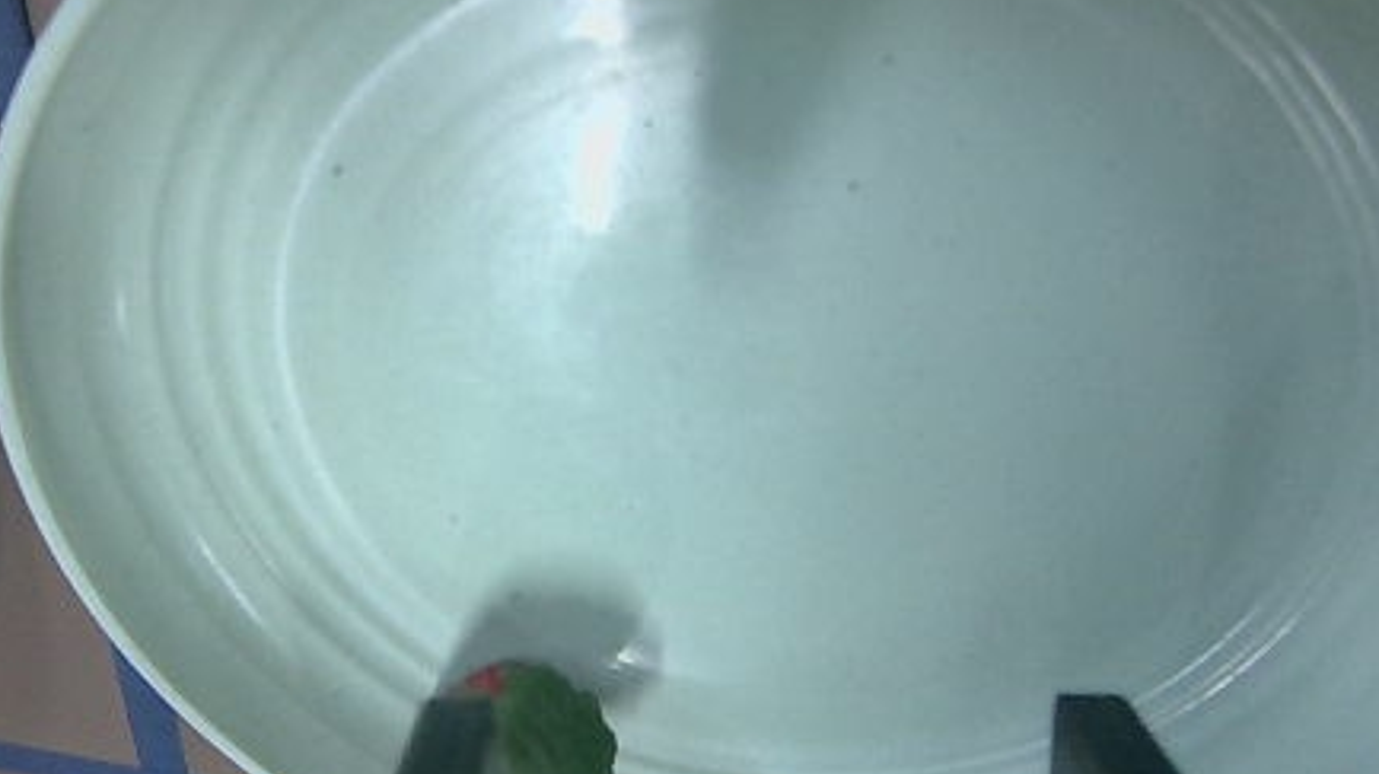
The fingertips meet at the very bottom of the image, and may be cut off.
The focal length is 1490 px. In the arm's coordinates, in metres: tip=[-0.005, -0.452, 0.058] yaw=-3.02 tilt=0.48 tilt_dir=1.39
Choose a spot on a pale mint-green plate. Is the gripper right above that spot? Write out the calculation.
Pale mint-green plate: at (899, 281)
Spot straight below the gripper: (819, 436)
Error right in the picture ≈ 0.009 m
Error up in the picture ≈ 0.026 m
Picture right, in the arm's axes = (cos(yaw), sin(yaw)) = (cos(-3.02), sin(-3.02)) = (-0.993, -0.121)
Picture up, in the arm's axes = (-sin(yaw), cos(yaw)) = (0.121, -0.993)
Move = error right × picture right + error up × picture up = 0.009 × (-0.993, -0.121) + 0.026 × (0.121, -0.993) = (-0.006, -0.027) m
Target = tip + move = (-0.005, -0.452) + (-0.006, -0.027) = (-0.011, -0.479) m
Distance to move = √((-0.006)² + (-0.027)²) = 0.028 m
Lined up (within 0.02 m)? 0.028 ≥ 0.02, so no
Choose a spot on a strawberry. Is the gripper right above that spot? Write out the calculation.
Strawberry: at (552, 759)
Spot straight below the gripper: (819, 436)
Error right in the picture ≈ -0.036 m
Error up in the picture ≈ -0.049 m
Picture right, in the arm's axes = (cos(yaw), sin(yaw)) = (cos(-3.02), sin(-3.02)) = (-0.993, -0.121)
Picture up, in the arm's axes = (-sin(yaw), cos(yaw)) = (0.121, -0.993)
Move = error right × picture right + error up × picture up = -0.036 × (-0.993, -0.121) + (-0.049) × (0.121, -0.993) = (0.030, 0.053) m
Target = tip + move = (-0.005, -0.452) + (0.030, 0.053) = (0.025, -0.399) m
Distance to move = √(0.030² + 0.053²) = 0.061 m
Lined up (within 0.02 m)? 0.061 ≥ 0.02, so no
